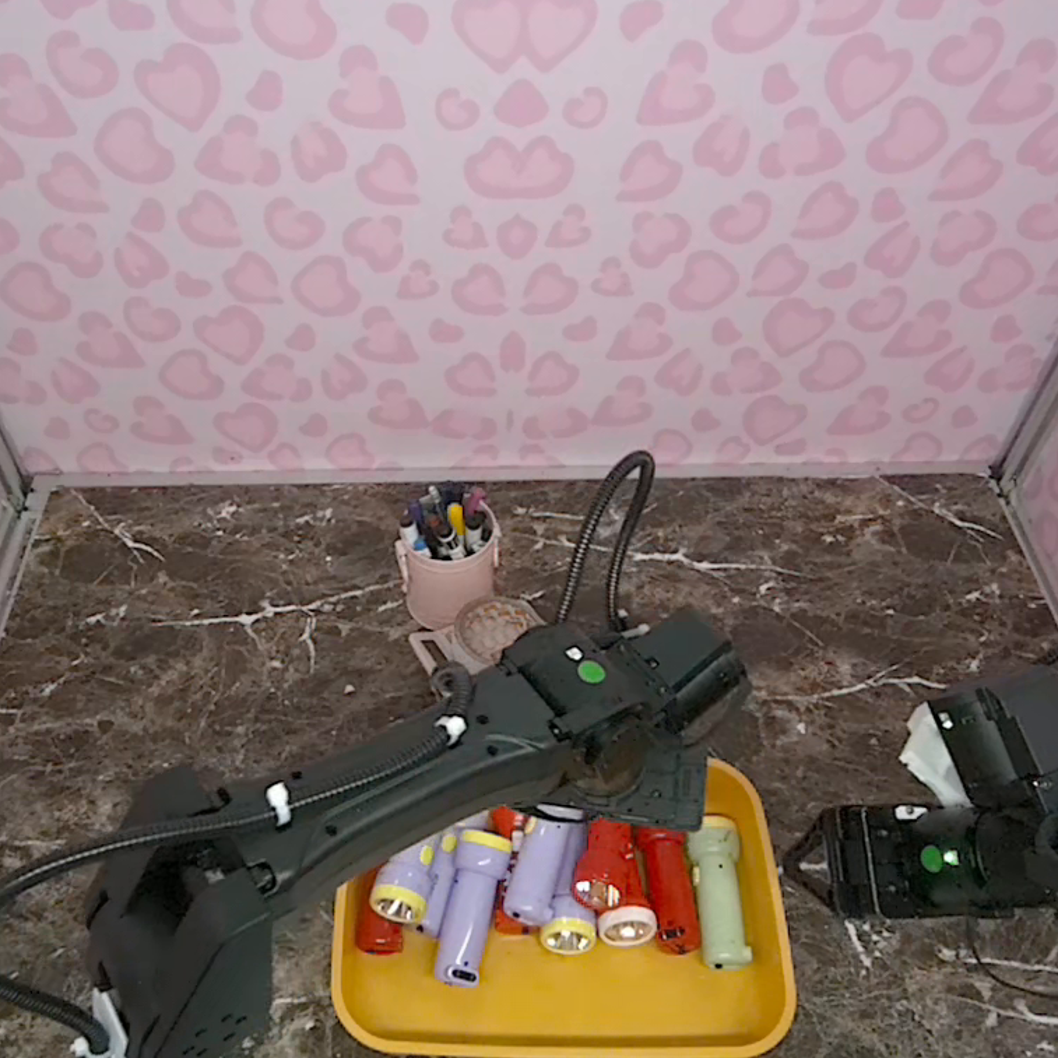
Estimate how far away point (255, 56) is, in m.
0.90
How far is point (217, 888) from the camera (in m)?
0.46
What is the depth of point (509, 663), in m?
0.57
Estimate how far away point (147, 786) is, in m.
0.50
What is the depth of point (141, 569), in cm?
115.1
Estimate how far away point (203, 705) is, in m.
1.04
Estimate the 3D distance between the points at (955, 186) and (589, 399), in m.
0.41
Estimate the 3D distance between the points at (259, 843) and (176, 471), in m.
0.86
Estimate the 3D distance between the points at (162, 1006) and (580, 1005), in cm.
47.3
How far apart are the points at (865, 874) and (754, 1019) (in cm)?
28.2
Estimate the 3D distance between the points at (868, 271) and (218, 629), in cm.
76.7
